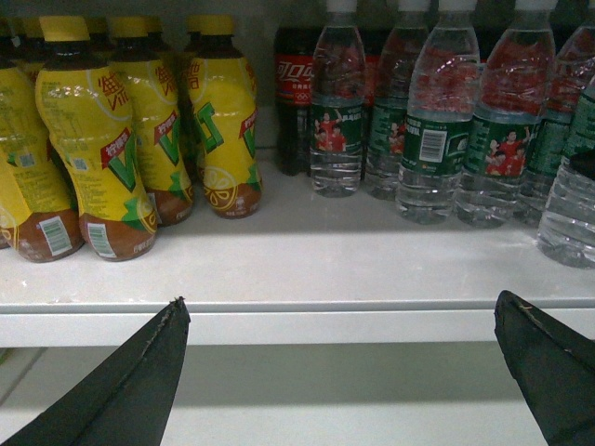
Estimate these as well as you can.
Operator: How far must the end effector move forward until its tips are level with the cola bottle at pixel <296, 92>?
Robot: Something like 41.0 centimeters.
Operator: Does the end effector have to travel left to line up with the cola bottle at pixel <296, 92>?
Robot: yes
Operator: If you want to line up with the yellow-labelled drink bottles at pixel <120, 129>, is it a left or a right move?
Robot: That's left.
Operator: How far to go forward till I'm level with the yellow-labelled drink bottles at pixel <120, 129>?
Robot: The yellow-labelled drink bottles at pixel <120, 129>: 22.6 centimeters.
